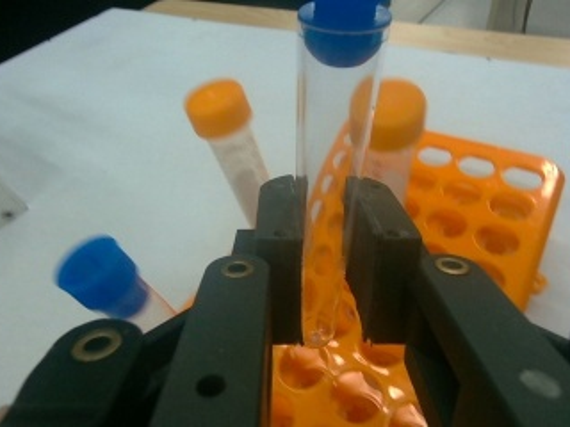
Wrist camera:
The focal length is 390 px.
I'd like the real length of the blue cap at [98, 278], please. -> 2.2 centimetres
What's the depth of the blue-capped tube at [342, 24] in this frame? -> 5.2 centimetres
